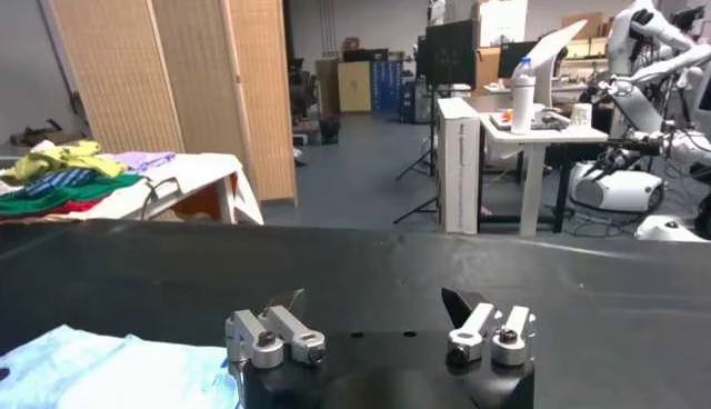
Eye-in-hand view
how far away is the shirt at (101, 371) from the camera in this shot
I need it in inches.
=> 14.5 inches
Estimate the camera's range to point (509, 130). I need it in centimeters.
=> 136.1 centimeters
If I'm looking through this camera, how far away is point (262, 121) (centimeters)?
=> 255.5 centimeters
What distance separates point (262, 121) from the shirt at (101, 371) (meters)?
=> 2.357 meters
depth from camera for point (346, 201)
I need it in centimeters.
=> 303.1 centimeters
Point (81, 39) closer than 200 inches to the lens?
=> yes
